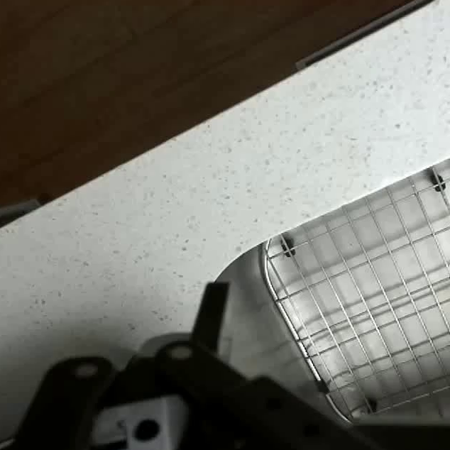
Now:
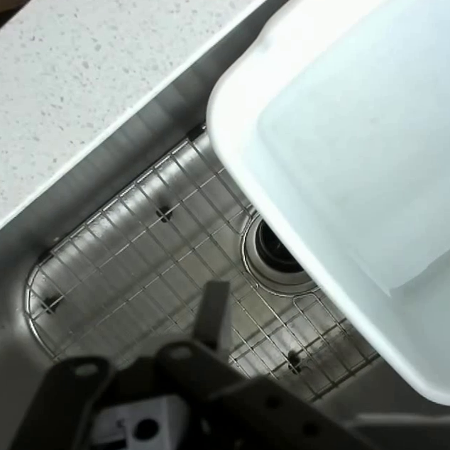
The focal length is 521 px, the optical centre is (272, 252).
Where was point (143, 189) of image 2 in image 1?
hidden
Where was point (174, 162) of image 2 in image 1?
out of view
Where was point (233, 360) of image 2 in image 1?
out of view
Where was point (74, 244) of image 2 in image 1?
hidden
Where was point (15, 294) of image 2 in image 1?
hidden
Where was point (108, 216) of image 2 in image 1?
hidden
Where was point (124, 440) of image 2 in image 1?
on the gripper
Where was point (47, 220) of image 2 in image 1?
hidden
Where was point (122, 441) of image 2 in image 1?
on the gripper
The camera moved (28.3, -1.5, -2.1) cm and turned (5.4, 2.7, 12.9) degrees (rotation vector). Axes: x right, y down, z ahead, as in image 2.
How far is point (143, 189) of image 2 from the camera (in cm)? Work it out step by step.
Same point in image 1: hidden, so can't triangulate
Depth ≈ 63.3 cm
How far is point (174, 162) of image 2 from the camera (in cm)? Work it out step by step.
Same point in image 1: out of view, so can't triangulate
Depth ≈ 62.6 cm
